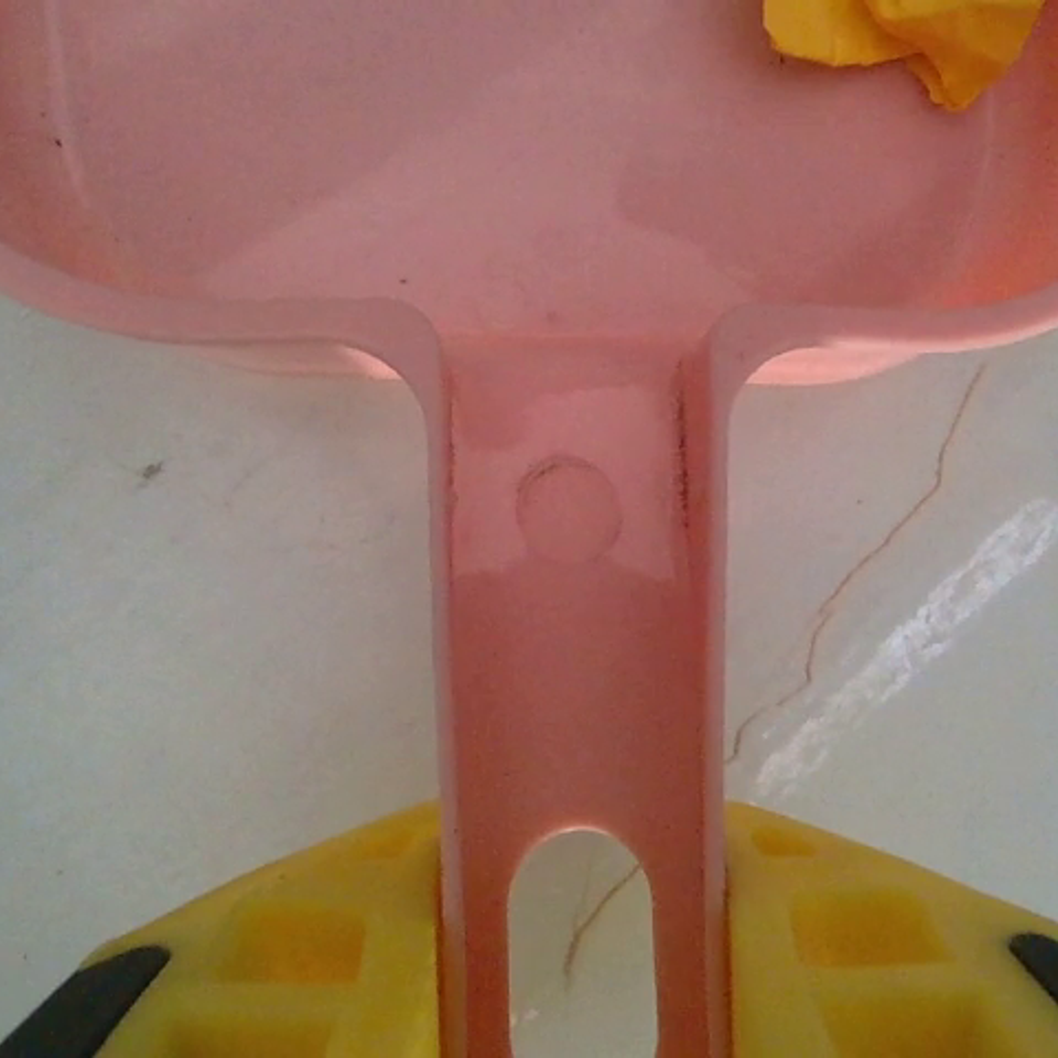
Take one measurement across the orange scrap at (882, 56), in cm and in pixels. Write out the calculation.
Actual span ≈ 3.0 cm
Edge pixels: (783, 56), (1019, 56)
Span in pixels = 1019 - 783 = 236 px
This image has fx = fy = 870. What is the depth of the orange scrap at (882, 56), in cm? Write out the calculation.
Depth = focal length × actual span / span in pixels = 870 × 3.0 / 236 = 11.1 cm
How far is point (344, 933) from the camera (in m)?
0.07
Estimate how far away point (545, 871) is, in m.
0.11
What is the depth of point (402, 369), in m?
0.07
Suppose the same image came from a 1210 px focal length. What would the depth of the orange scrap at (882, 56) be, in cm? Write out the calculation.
Depth = focal length × actual span / span in pixels = 1210 × 3.0 / 236 = 15.4 cm
